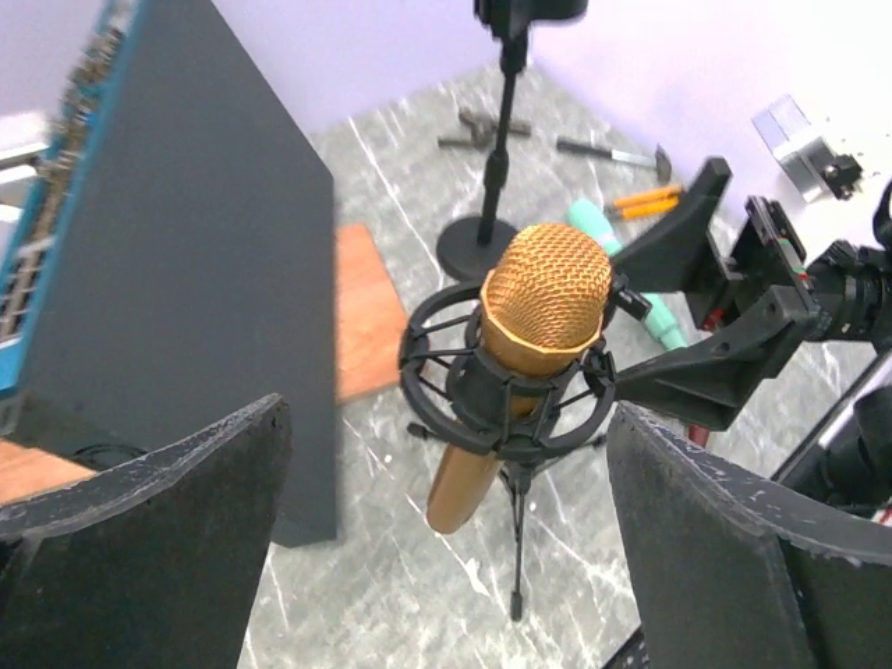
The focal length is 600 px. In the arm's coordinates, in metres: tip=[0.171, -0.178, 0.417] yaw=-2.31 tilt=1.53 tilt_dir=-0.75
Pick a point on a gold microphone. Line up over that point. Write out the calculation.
Gold microphone: at (547, 286)
Going straight down, the gripper lands at: (397, 665)
Error right in the picture ≈ 0.036 m
Error up in the picture ≈ 0.068 m
Picture right, in the arm's axes = (cos(yaw), sin(yaw)) = (cos(-2.31), sin(-2.31)) = (-0.674, -0.739)
Picture up, in the arm's axes = (-sin(yaw), cos(yaw)) = (0.739, -0.674)
Move = error right × picture right + error up × picture up = 0.036 × (-0.674, -0.739) + 0.068 × (0.739, -0.674) = (0.026, -0.072) m
Target = tip + move = (0.171, -0.178) + (0.026, -0.072) = (0.197, -0.250) m
Length of the move = √(0.026² + (-0.072)²) = 0.077 m
Lined up already (within 0.02 m)? 0.077 ≥ 0.02, so no
